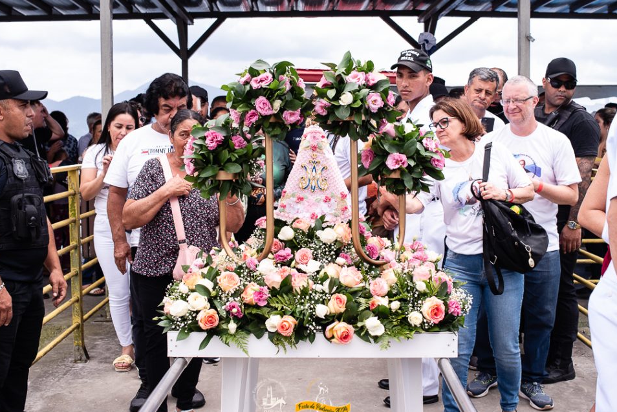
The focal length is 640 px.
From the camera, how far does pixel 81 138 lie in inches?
327

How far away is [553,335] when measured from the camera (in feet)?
15.1

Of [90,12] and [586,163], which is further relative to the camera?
[90,12]

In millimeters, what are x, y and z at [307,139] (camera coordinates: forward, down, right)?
(2918, -304, -5)

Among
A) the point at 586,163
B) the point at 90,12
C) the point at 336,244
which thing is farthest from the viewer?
the point at 90,12

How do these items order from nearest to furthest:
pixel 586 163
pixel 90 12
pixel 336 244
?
pixel 336 244
pixel 586 163
pixel 90 12

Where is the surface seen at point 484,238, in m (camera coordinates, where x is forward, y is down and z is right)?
(3.36, 0.17, 0.92)

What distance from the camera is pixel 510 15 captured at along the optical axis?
11.7 metres

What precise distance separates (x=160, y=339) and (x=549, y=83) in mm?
3201

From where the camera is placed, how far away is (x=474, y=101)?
4808 mm

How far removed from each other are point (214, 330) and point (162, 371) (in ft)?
4.58

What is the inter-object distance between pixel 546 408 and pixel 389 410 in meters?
0.99

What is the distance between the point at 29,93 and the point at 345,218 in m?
1.64

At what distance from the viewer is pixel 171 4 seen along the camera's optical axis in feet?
34.5

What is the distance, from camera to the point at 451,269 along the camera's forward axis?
3.55m

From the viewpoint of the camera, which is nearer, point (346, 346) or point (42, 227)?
point (346, 346)

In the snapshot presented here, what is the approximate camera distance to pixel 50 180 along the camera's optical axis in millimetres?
3298

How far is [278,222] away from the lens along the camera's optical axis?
9.72 feet

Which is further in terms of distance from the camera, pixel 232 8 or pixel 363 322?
pixel 232 8

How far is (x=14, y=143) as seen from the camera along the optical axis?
3080 mm

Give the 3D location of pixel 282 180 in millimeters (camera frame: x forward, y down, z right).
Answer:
(4889, -193, -196)

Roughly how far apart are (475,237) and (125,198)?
7.04ft

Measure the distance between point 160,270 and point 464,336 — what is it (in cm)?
169
